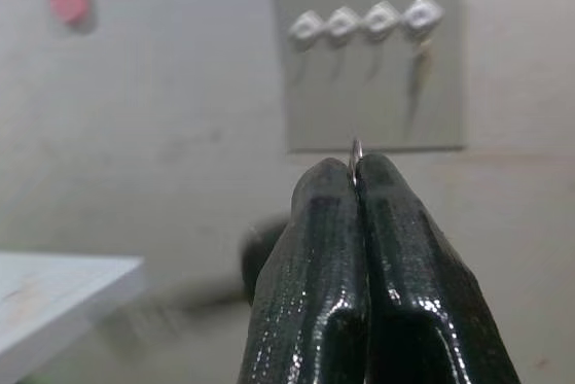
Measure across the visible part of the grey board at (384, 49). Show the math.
True span ≈ 29.3 cm
Opposite edges: (279, 53), (462, 47)
Apparent span = √((462 − 279)² + (53 − 47)²) = 183 px
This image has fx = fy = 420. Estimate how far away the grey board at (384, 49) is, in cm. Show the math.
Distance from the camera = focal length × true span ÷ apparent span = 420 × 29.3 ÷ 183 = 67.2 cm
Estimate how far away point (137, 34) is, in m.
0.820
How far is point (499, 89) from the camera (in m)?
0.614
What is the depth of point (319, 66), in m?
0.690
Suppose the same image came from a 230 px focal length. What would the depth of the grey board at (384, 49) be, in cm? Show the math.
Distance from the camera = focal length × true span ÷ apparent span = 230 × 29.3 ÷ 183 = 36.8 cm
